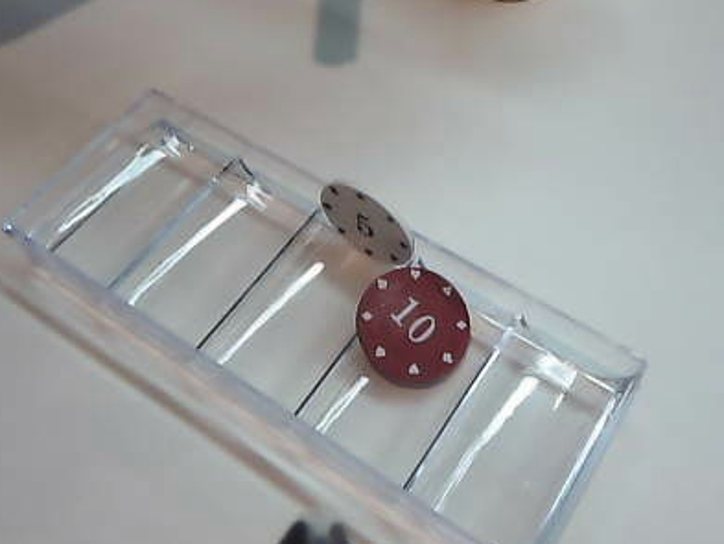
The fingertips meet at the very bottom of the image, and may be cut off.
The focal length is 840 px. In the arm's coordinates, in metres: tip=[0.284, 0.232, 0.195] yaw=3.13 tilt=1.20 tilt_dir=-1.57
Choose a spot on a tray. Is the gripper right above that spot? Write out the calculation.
Tray: at (164, 340)
Spot straight below the gripper: below the image
Gap right in the image ≈ -0.077 m
Gap up in the image ≈ 0.107 m
Image right, in the arm's axes = (cos(yaw), sin(yaw)) = (cos(3.13), sin(3.13)) = (-1.000, 0.012)
Image up, in the arm's axes = (-sin(yaw), cos(yaw)) = (-0.012, -1.000)
Move = gap right * image right + gap up * image up = -0.077 * (-1.000, 0.012) + 0.107 * (-0.012, -1.000) = (0.076, -0.108) m
Target = tip + move = (0.284, 0.232) + (0.076, -0.108) = (0.360, 0.124) m
Length of the move = sqrt(0.076^2 + (-0.108)^2) = 0.132 m
Lined up (within 0.02 m)? 0.132 >= 0.02, so no
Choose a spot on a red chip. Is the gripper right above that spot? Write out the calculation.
Red chip: at (413, 327)
Spot straight below the gripper: below the image
Gap right in the image ≈ 0.009 m
Gap up in the image ≈ 0.105 m
Image right, in the arm's axes = (cos(yaw), sin(yaw)) = (cos(3.13), sin(3.13)) = (-1.000, 0.012)
Image up, in the arm's axes = (-sin(yaw), cos(yaw)) = (-0.012, -1.000)
Move = gap right * image right + gap up * image up = 0.009 * (-1.000, 0.012) + 0.105 * (-0.012, -1.000) = (-0.010, -0.105) m
Target = tip + move = (0.284, 0.232) + (-0.010, -0.105) = (0.274, 0.127) m
Length of the move = sqrt((-0.010)^2 + (-0.105)^2) = 0.105 m
Lined up (within 0.02 m)? 0.105 >= 0.02, so no
